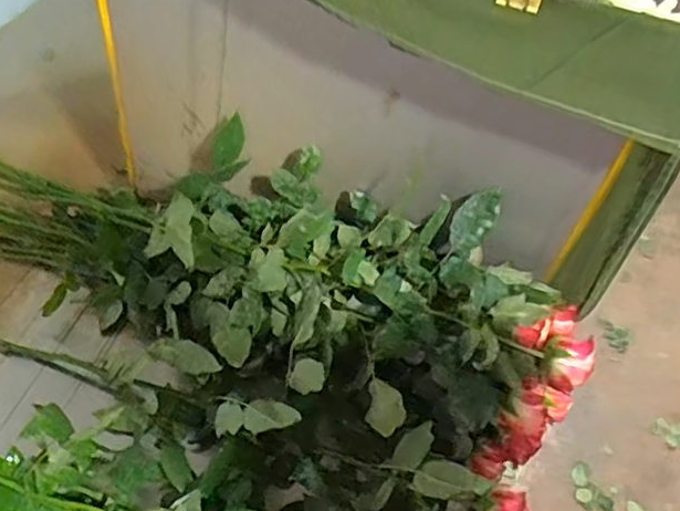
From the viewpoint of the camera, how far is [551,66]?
0.51 meters

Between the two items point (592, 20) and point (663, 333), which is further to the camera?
point (663, 333)

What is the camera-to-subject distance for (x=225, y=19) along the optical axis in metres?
0.58

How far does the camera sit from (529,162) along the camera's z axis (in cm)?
60.5

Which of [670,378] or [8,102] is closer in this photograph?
[8,102]

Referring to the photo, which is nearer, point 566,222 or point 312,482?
point 312,482

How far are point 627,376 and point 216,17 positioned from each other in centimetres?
138.8

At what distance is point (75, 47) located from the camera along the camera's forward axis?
3.448 ft

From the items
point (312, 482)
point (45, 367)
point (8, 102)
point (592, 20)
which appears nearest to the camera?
point (592, 20)

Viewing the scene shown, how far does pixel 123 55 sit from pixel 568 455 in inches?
50.10

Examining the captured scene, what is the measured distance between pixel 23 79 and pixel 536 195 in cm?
83.2

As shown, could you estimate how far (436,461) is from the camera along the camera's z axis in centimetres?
56.6

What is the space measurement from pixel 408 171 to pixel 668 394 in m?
1.22

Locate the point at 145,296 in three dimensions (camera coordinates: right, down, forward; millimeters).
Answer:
(-219, 47, 691)

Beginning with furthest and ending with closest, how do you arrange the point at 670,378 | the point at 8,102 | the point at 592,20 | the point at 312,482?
1. the point at 670,378
2. the point at 8,102
3. the point at 312,482
4. the point at 592,20

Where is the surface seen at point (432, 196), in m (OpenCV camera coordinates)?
(0.097, -0.061, 0.677)

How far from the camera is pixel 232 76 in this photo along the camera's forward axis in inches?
24.74

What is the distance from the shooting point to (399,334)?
59.3 cm

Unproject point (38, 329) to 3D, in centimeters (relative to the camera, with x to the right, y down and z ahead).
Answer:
(-34.8, 8.4, 69.9)

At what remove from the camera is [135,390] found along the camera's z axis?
0.64 metres

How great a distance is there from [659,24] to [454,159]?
0.21m

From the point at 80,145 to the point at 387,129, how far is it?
50.9 centimetres

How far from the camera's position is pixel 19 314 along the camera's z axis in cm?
70.1
